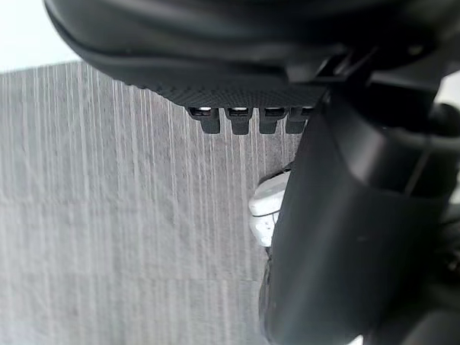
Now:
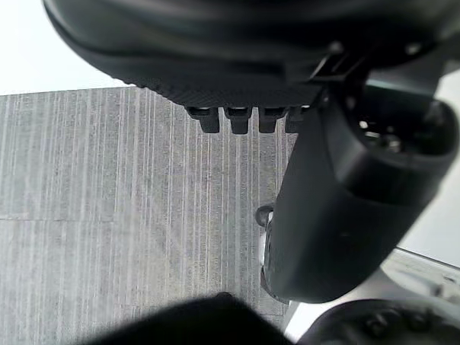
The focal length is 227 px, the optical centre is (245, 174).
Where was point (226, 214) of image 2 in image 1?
[232, 186]
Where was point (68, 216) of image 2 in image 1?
[73, 197]
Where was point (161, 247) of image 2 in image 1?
[169, 222]
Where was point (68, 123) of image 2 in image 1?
[60, 101]
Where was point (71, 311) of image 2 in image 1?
[89, 288]
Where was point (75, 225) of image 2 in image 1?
[82, 205]
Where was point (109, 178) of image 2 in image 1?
[109, 156]
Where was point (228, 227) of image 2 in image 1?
[235, 199]
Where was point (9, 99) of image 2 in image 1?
out of view
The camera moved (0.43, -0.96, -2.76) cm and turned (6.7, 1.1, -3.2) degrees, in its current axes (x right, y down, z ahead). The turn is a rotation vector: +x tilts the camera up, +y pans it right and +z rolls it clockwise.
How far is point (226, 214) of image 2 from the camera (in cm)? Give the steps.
In image 1: (232, 186)
Lens distortion: small
Corrected for the turn = (232, 186) rotated by (-6.7, -1.1, 3.2) degrees = (226, 212)
Shift in y = 212 - 214 = -2 px, too small to triangulate
Depth ≈ 64.2 cm
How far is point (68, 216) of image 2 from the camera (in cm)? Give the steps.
In image 1: (73, 197)
Lens distortion: small
Corrected for the turn = (73, 197) rotated by (-6.7, -1.1, 3.2) degrees = (61, 215)
Shift in x = 61 - 68 = -7 px, too small to triangulate
Depth ≈ 68.2 cm
